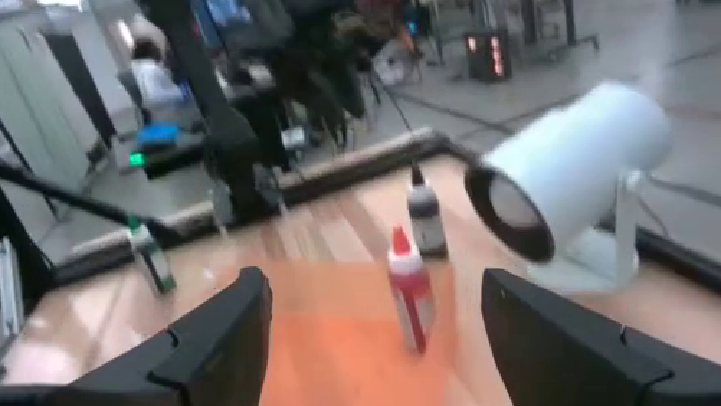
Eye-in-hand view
camera to the point at <403, 2> distance pls
Give it in cm.
452
Which is the more faraway one, the point at <530, 347> or the point at <439, 98>?
point at <439, 98>
What is the distance between the camera and the point at <610, 205> (cm)?
40
checking depth order, the point at <68, 58> or the point at <272, 395> nearer the camera?
point at <272, 395>
